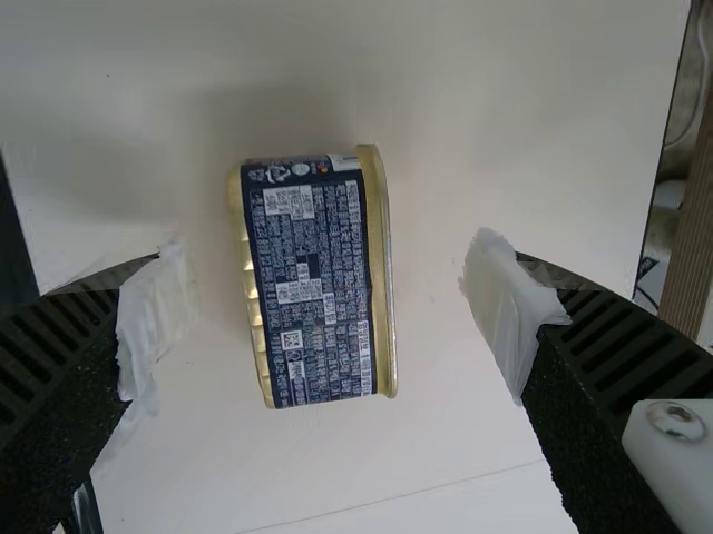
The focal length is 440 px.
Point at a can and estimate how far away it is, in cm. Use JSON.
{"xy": [310, 214], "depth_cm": 13.1}
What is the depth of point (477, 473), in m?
0.27
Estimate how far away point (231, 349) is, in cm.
19.7
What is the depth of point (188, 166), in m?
0.17
